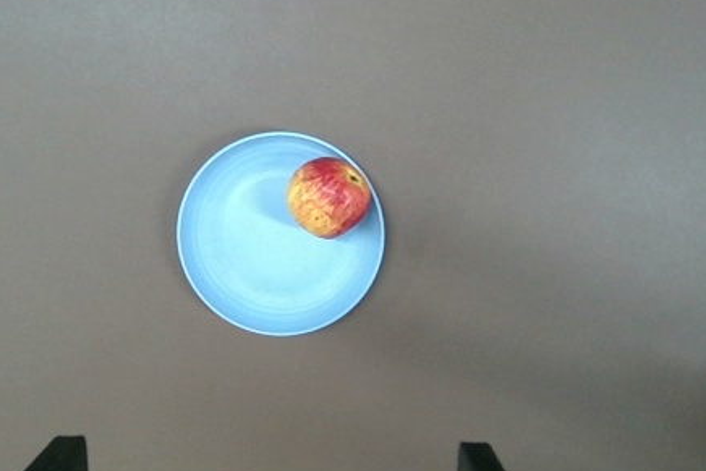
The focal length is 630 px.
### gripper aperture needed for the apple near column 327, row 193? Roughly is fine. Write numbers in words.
seven centimetres

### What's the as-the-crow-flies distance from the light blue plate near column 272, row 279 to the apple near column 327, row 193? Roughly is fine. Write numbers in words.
thirteen centimetres

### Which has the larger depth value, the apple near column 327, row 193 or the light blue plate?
the light blue plate

